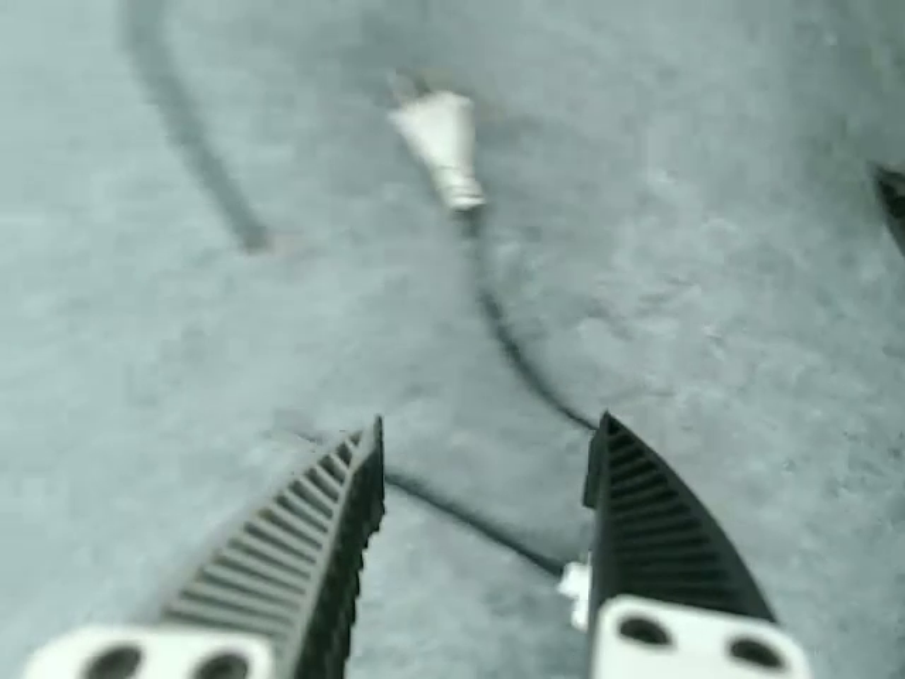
[request] Any idea how wide the plug at (434, 120) is? Answer in a sentence.
[reply] I'd put it at 2.5 centimeters.
[request] What's the span of the plug at (434, 120) along its longest direction? Answer in a sentence.
[reply] I'd guess 4.2 centimeters.
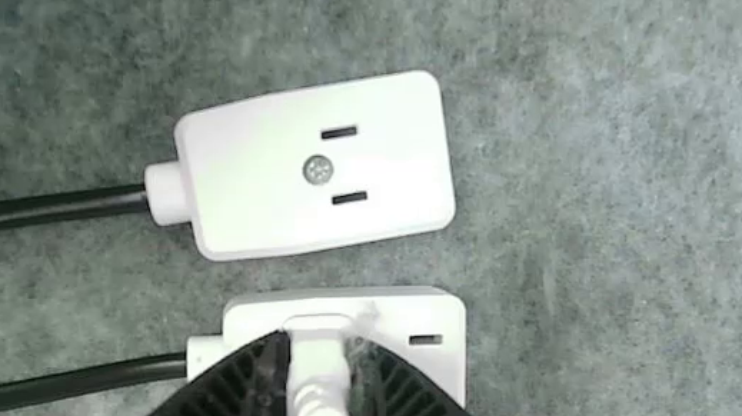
[request] Any idea how wide the white plug at (309, 169) is? Answer in a sentence.
[reply] I'd put it at 3.3 centimeters.
[request] What's the span of the white plug at (309, 169) along its longest direction? Answer in a sentence.
[reply] I'd guess 6.4 centimeters.
